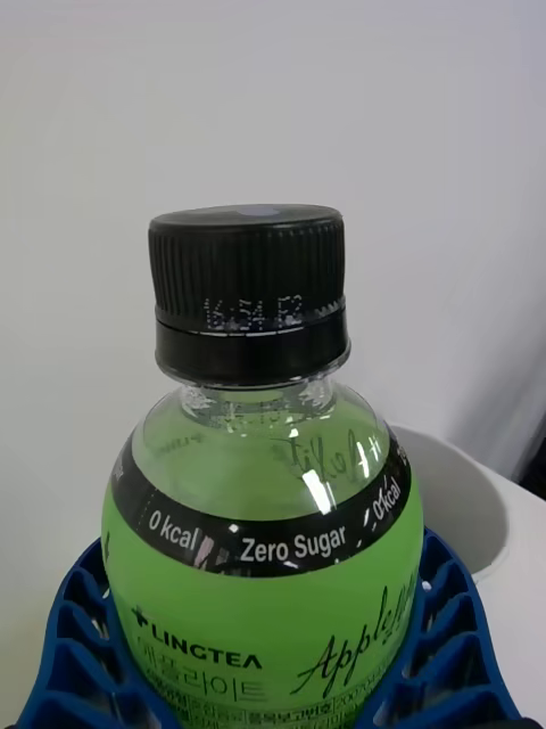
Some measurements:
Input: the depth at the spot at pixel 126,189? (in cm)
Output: 23.8cm
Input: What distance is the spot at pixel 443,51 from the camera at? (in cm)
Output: 37.0cm
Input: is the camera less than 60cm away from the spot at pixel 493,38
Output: Yes
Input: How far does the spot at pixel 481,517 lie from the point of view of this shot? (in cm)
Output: 43.6cm
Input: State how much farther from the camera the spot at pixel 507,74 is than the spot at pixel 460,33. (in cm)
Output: 6.2cm
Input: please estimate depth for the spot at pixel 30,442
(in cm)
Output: 25.7cm
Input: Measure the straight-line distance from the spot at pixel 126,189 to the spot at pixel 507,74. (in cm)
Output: 41.7cm
